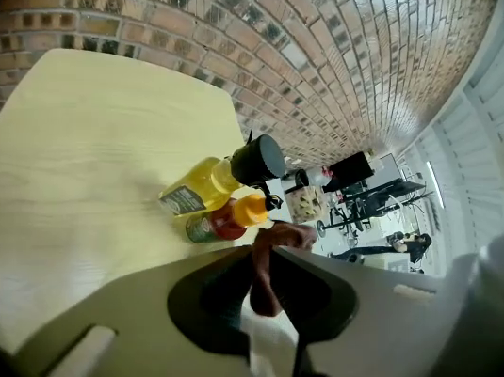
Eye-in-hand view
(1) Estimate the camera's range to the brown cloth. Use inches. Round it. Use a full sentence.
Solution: The brown cloth sits 7 inches from the camera.
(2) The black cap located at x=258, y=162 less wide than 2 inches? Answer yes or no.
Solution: yes
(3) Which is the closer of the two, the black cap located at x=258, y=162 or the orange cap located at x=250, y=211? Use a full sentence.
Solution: Comparing the black cap located at x=258, y=162 with the orange cap located at x=250, y=211, the nearer to the camera is the black cap.
